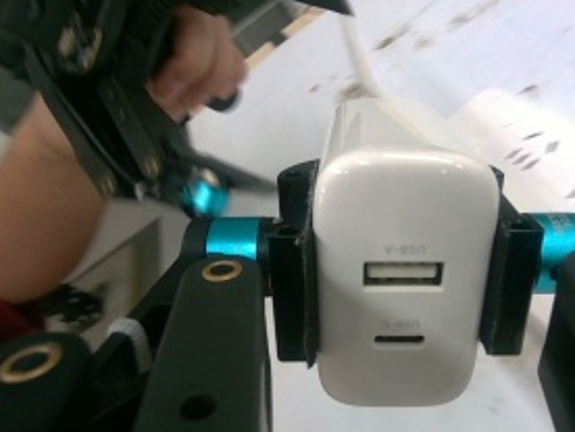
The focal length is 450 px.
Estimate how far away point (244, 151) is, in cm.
43.6
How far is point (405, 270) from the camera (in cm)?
8.9
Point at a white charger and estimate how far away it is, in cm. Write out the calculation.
Position in the image: (407, 195)
Edge pixels: (316, 245), (488, 264)
Apparent size = sqrt((488 - 316)^2 + (264 - 245)^2) = 173 px
True size ≈ 3.4 cm
Depth = focal length * true size / apparent size = 450 * 3.4 / 173 = 8.8 cm
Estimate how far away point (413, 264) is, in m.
0.088
